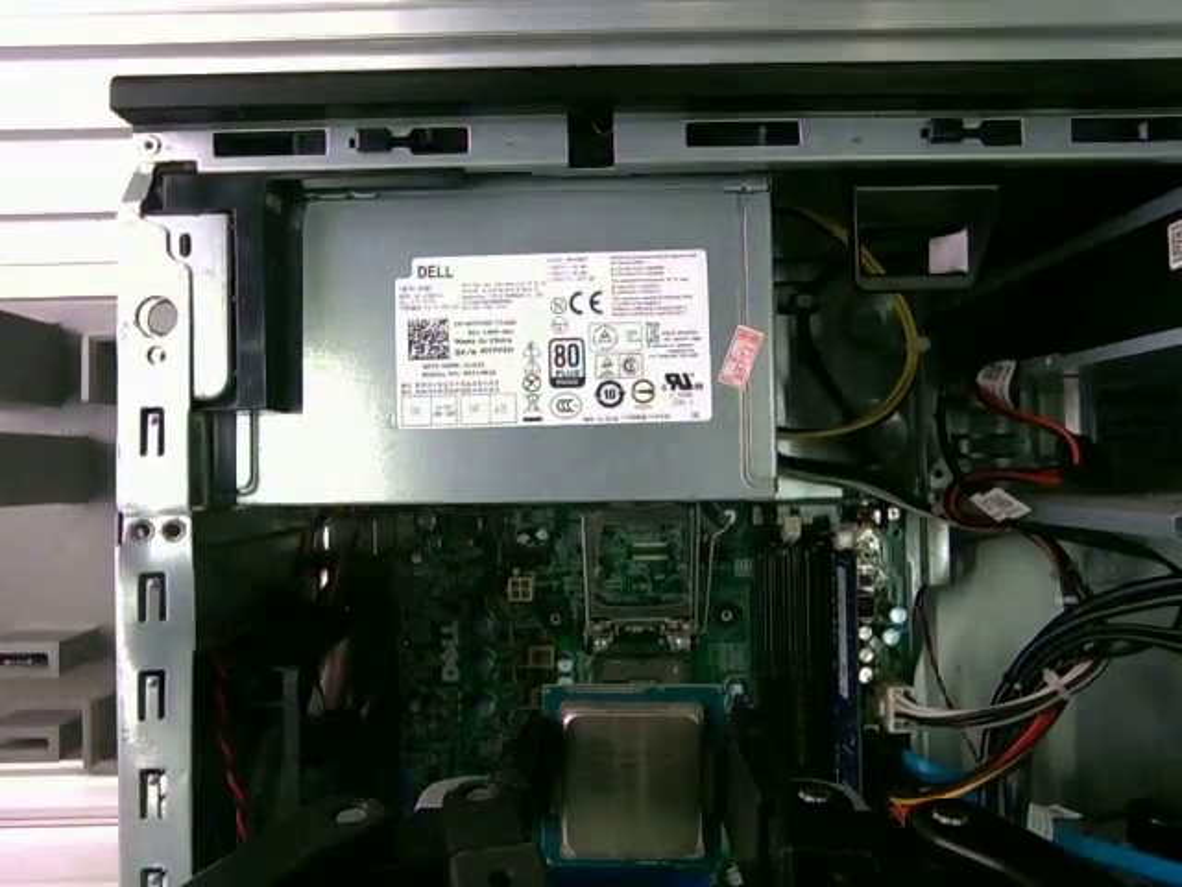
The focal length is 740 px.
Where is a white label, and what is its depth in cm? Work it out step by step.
Position in the image: (536, 342)
Endpoints: (395, 344), (709, 335)
Apparent size = √((709 − 395)² + (344 − 335)²) = 314 px
Physical size ≈ 7.8 cm
Distance from the camera = focal length × physical size / apparent size = 740 × 7.8 / 314 = 18.4 cm
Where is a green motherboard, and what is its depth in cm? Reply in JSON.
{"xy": [473, 612], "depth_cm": 32.1}
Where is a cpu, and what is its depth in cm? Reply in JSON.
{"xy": [630, 778], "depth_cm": 15.1}
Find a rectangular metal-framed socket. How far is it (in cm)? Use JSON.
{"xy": [643, 557], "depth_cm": 32.2}
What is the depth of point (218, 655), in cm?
18.6
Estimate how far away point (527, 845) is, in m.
0.09
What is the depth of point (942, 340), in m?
0.32
